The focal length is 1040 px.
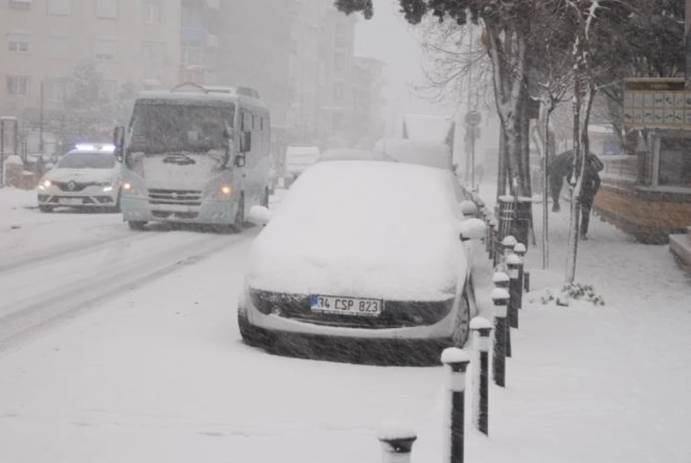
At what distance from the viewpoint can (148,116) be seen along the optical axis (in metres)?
21.4

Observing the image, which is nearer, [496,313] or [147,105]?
[496,313]

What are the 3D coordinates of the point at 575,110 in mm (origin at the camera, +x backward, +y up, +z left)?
(-13586, 1573, -2988)

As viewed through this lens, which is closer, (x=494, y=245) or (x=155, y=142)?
(x=494, y=245)

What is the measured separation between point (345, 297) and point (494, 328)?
1.24m

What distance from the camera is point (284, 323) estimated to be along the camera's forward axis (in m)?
8.43

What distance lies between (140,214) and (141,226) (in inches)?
34.3

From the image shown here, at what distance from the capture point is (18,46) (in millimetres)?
73750

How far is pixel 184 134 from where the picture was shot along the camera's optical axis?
837 inches

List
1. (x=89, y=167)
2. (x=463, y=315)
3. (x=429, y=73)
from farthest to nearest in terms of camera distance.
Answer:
(x=429, y=73), (x=89, y=167), (x=463, y=315)

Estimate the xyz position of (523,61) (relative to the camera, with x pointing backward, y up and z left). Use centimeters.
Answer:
(-1825, 297, -312)

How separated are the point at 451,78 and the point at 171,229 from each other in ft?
33.3

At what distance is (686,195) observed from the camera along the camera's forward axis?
21422mm

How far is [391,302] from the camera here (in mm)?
8281

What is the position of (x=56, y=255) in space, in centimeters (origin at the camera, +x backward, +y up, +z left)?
(-1608, -37, 444)

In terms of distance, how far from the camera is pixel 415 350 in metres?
8.59

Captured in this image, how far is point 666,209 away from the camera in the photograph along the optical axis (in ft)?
71.6

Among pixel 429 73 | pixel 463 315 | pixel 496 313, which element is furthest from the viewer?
pixel 429 73

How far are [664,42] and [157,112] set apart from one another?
11.0 m

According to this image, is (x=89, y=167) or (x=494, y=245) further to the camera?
(x=89, y=167)

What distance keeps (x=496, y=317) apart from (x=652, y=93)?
1500 centimetres

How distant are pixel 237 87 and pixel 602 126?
3436 centimetres

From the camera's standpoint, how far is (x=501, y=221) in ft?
49.1
